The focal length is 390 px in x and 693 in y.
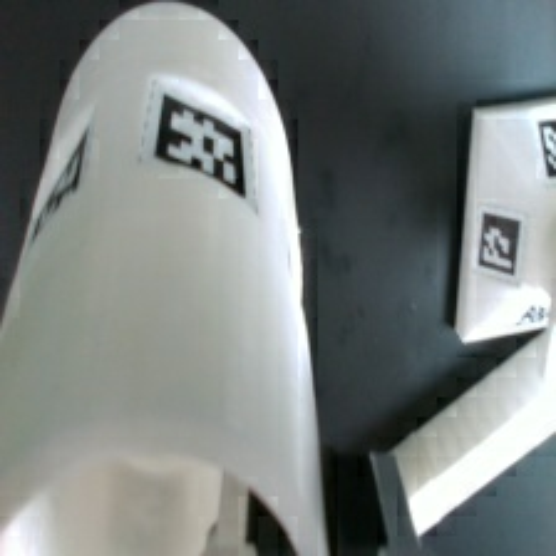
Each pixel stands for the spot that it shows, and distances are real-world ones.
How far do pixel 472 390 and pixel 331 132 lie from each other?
14.7 cm

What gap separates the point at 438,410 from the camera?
0.281 metres

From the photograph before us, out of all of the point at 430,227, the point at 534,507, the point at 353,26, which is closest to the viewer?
the point at 353,26

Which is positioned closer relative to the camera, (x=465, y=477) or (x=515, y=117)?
(x=515, y=117)

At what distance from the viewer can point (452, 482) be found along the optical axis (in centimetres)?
25.8

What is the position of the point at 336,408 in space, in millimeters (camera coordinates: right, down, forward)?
(38, 53, 272)

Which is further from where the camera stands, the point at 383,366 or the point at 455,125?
the point at 383,366

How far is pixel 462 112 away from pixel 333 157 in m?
0.079

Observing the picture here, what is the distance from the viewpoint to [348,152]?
23.2cm

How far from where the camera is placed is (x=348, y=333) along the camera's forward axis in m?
0.260

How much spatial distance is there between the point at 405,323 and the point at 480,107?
0.286 ft

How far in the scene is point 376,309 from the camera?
258 millimetres

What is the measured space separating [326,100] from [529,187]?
0.399 ft

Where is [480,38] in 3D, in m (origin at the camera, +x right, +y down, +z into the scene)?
(0.114, -0.076, 0.226)

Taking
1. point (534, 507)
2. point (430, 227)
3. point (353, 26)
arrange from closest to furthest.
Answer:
point (353, 26) → point (430, 227) → point (534, 507)

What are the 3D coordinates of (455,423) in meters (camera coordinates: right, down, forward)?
(0.119, 0.058, 0.269)

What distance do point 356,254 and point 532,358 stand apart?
12.8 centimetres

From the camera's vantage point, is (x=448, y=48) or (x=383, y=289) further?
(x=383, y=289)

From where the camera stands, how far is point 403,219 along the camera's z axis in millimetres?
246

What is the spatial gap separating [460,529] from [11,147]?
0.340 m

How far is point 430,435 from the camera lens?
0.273 m

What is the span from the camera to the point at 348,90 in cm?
22.4

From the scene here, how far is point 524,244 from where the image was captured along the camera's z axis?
233 millimetres
